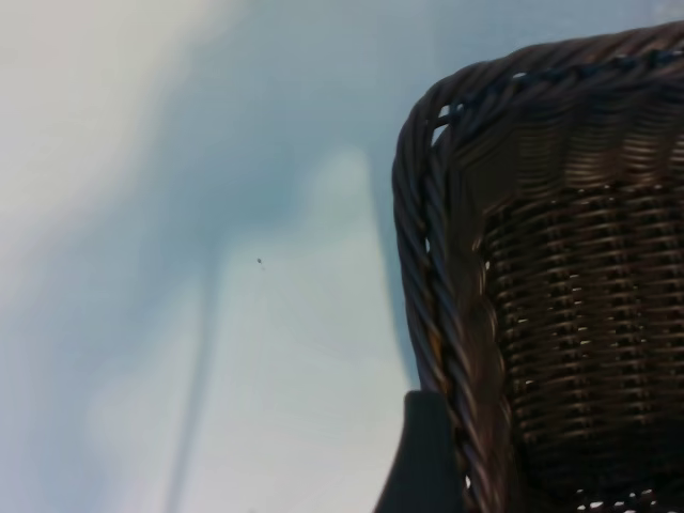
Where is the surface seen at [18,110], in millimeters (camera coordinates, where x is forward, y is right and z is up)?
(309, -183, 73)

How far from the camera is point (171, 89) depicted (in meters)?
0.298

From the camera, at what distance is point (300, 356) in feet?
0.971

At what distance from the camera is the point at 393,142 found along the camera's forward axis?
284 millimetres

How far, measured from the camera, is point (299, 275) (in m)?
0.294

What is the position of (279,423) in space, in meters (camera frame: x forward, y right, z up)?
(0.300, -0.037, -0.098)

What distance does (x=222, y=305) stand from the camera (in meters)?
0.300

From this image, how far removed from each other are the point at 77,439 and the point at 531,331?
10.09 inches

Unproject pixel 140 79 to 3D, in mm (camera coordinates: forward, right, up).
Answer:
(300, -113, 88)

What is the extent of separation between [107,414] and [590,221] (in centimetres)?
27.7

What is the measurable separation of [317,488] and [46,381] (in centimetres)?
16.5

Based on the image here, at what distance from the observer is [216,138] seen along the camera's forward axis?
0.972 ft

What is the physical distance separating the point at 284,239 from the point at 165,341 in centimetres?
8.8

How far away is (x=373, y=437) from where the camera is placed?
29.4cm

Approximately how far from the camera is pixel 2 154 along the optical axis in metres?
0.310

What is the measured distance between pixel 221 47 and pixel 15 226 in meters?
0.153

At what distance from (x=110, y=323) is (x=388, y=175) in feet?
0.571

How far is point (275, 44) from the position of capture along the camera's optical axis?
0.951 ft
